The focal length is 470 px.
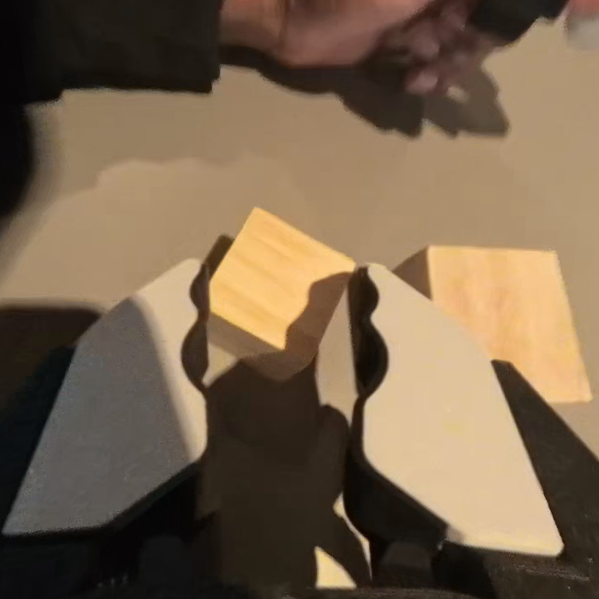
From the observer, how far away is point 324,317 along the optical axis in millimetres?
148

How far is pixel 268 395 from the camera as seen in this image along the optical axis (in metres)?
0.173

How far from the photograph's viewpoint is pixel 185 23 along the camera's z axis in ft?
0.567

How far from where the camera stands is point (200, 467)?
7.0 cm

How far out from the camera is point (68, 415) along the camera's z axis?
0.247 feet

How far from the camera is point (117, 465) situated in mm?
68

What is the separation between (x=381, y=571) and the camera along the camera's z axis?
5.7cm

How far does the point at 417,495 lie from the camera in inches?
2.60
